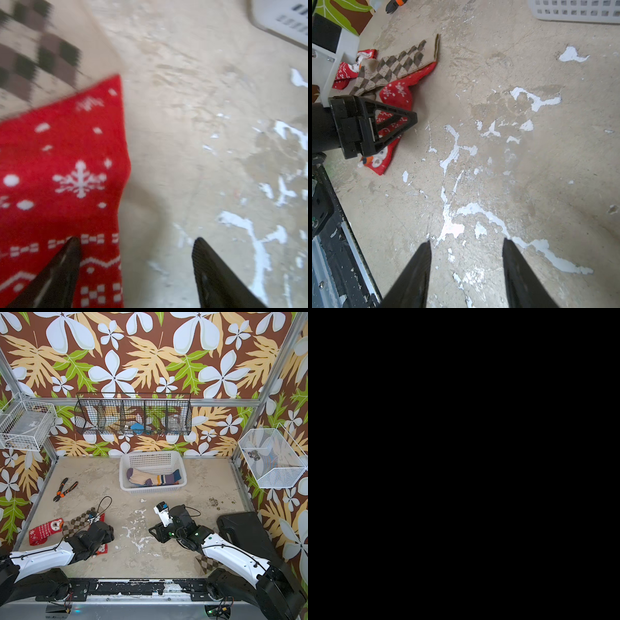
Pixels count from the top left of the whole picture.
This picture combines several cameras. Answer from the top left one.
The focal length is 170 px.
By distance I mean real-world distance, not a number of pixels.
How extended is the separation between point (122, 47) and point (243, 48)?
117 mm

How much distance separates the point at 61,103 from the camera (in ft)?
0.338

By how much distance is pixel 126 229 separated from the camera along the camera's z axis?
0.102 metres

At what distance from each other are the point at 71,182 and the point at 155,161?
2.11 inches

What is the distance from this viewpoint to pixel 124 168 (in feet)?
0.337

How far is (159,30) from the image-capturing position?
5.48 inches

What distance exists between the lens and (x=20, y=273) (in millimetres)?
79

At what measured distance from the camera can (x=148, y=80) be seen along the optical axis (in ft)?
0.418

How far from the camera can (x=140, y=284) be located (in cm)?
10.0

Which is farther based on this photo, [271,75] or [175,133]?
[271,75]

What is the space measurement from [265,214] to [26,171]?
0.166 meters

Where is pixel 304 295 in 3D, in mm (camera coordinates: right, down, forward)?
(113, 101, 143)

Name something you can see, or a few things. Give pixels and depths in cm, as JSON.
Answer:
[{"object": "red snowflake sock", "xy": [43, 187], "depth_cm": 8.4}]

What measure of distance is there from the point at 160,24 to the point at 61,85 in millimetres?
94

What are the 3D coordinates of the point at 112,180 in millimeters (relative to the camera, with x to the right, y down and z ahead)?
(-24, 14, 99)

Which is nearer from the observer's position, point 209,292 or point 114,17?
point 209,292

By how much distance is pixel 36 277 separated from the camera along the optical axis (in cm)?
6.4

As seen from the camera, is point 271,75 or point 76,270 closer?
point 76,270
